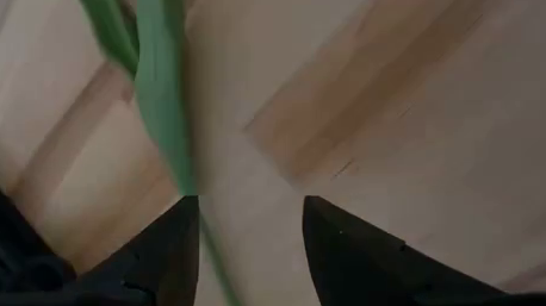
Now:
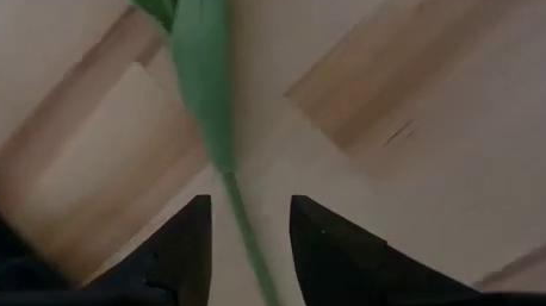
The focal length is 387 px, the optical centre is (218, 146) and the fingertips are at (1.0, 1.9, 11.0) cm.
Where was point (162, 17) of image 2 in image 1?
[130, 67]
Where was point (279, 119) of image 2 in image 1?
[238, 151]
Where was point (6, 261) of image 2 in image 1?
[30, 259]
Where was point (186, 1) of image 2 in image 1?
[143, 56]
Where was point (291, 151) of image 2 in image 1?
[249, 180]
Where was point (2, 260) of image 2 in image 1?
[27, 259]
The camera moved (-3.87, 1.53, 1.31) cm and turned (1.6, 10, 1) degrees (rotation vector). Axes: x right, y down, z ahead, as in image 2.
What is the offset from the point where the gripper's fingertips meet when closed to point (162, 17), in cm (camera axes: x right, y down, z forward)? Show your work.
In image 1: (130, 67)
Lens distortion: small
Without the rotation = (130, 67) rotated by (-1.6, -10, -1) degrees = (55, 76)
Disparity in x = 55 - 162 = -107 px
Pixels from centre = 55 - 218 = -163 px
Depth = (focal length * move right - pixels from centre * move ahead) / disparity = (387 * (-3.87) - (-163) * 1.31) / (-107) = (-1497.69 - (-213.53)) / (-107) = -1284.16 / (-107) = 12.0 cm
Right of the camera = (x - centre x) * depth / focal length = (162 - 218) * 12.0 / 387 = -1.7 cm
Down from the camera = (y - centre y) * depth / focal length = (17 - 146) * 12.0 / 387 = -4.0 cm
From the fingertips = (right, down, depth) - fingertips = (-1.7, -4.0, 12.0) - (1.0, 1.9, 11.0) = (-2.7, -5.9, 1.0) cm
Would closing now pinch that exact spot? no
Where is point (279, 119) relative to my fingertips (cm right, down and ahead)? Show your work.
In image 1: (238, 151)
Lens distortion: small
Without the rotation = (238, 151) rotated by (-1.6, -10, -1) degrees = (170, 162)
Disparity in x = 170 - 279 = -109 px
Pixels from centre = 170 - 218 = -48 px
Depth = (focal length * move right - pixels from centre * move ahead) / disparity = (387 * (-3.87) - (-48) * 1.31) / (-109) = (-1497.69 - (-62.88)) / (-109) = -1434.81 / (-109) = 13.2 cm
Right of the camera = (x - centre x) * depth / focal length = (279 - 218) * 13.2 / 387 = 2.1 cm
Down from the camera = (y - centre y) * depth / focal length = (119 - 146) * 13.2 / 387 = -0.9 cm
From the fingertips = (right, down, depth) - fingertips = (2.1, -0.9, 13.2) - (1.0, 1.9, 11.0) = (1.1, -2.8, 2.2) cm
Would closing now pinch that exact spot? no
